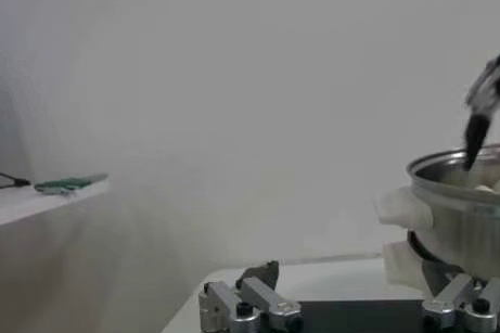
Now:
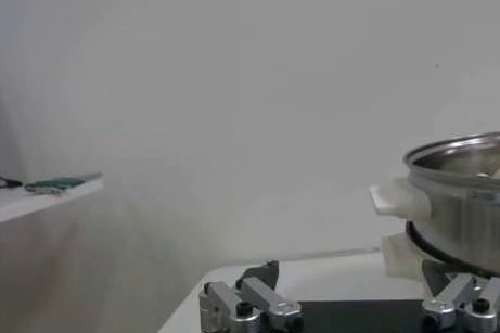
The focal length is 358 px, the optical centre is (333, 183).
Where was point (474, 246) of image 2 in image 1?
[474, 257]
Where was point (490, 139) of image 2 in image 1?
[491, 151]
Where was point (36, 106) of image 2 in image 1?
[45, 107]
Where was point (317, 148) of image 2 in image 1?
[320, 154]
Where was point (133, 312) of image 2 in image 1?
[135, 313]
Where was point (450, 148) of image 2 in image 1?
[452, 158]
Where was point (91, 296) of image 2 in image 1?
[93, 296]
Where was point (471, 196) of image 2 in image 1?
[471, 209]
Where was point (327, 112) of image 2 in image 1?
[331, 119]
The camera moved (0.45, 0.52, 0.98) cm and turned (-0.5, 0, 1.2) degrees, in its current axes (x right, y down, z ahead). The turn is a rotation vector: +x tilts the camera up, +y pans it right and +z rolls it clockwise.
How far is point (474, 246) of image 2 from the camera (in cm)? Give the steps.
Match in image 1: (474, 257)
Lens distortion: small
With the camera's turn undone = (474, 257) rotated by (0.5, 0, -1.2) degrees = (475, 251)
Shift in y = 251 - 246 = 5 px, too small to triangulate
Estimated depth: about 25.5 cm
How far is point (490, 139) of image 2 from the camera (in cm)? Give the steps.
Match in image 1: (491, 151)
Lens distortion: small
With the camera's turn undone = (491, 151) rotated by (0.5, 0, -1.2) degrees = (490, 145)
Shift in y = 145 - 139 = 6 px, too small to triangulate
Estimated depth: about 44.2 cm
